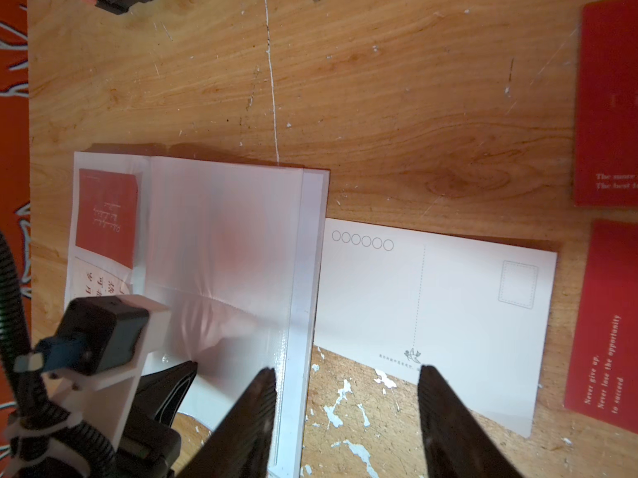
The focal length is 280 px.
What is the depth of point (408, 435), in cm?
18.3
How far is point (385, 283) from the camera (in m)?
0.188
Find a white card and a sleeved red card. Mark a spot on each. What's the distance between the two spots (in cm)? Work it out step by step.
White card: at (438, 300), depth ~ 17.3 cm
Sleeved red card: at (107, 190), depth ~ 32.4 cm
Offset across the image ~ 34.7 cm
Depth offset = 32.4 - 17.3 = 15.1 cm
Total distance = sqrt(offset across the image**2 + depth offset**2) = sqrt(34.7**2 + 15.1**2) = 37.8 cm
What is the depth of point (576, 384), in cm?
14.2
